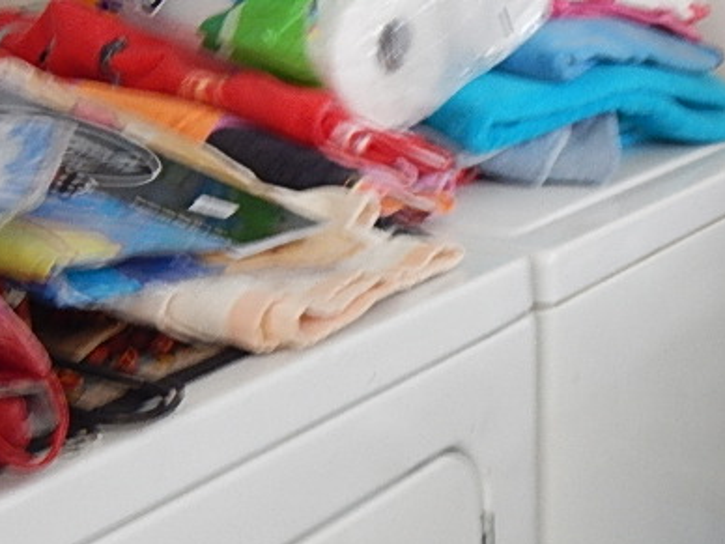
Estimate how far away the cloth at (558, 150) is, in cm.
161.5
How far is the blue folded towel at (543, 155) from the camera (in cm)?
161.5
